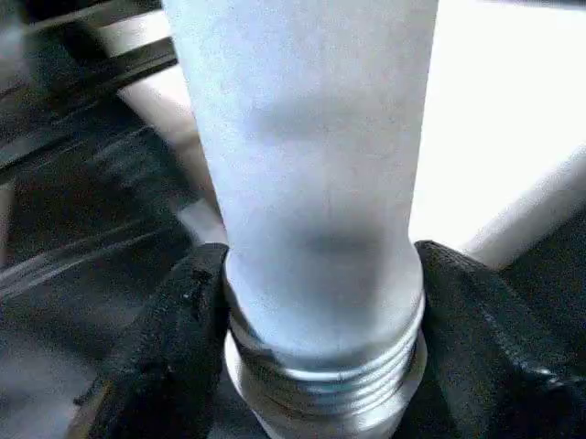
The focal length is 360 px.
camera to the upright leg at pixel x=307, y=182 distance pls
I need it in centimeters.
Looks like 5.8 centimeters.

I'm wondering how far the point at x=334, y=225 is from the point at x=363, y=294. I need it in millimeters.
18 millimeters

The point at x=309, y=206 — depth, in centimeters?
Somewhere near 6.0 centimeters.

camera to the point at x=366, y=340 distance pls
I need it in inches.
About 3.0 inches from the camera.

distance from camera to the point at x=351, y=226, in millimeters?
About 63 millimeters from the camera.

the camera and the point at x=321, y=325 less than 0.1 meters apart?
yes

